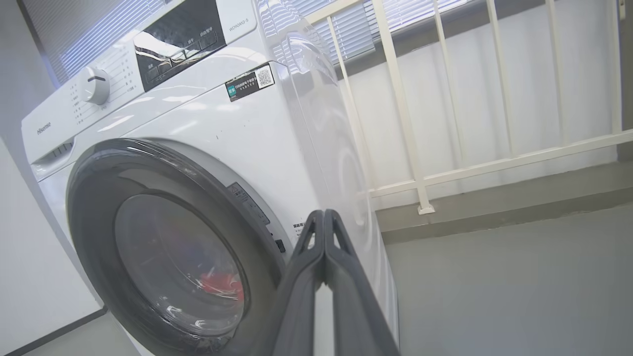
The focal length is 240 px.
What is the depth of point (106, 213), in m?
0.40
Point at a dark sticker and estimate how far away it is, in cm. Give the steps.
Position in the image: (249, 82)
Edge pixels: (227, 91), (272, 72)
Size in the image = sqrt((272 - 227)^2 + (91 - 72)^2) = 49 px
True size: about 6.1 cm
Distance from the camera = focal length * true size / size in the image = 240 * 6.1 / 49 = 29.9 cm
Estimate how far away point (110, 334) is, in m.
1.05
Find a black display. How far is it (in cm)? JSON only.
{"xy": [178, 39], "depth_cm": 29.9}
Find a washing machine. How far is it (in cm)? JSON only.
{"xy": [237, 149], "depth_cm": 30.7}
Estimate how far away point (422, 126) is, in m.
0.98
